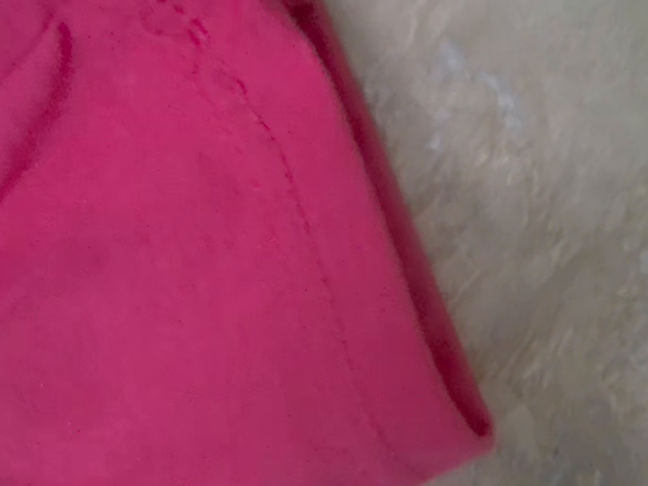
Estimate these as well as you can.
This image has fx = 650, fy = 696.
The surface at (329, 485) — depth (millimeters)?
112 mm
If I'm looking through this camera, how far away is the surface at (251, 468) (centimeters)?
11.7 cm
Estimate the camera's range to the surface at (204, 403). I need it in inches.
4.7 in
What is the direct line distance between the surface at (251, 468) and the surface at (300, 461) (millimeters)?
9 mm
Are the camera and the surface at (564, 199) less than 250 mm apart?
yes
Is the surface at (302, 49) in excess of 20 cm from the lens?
no
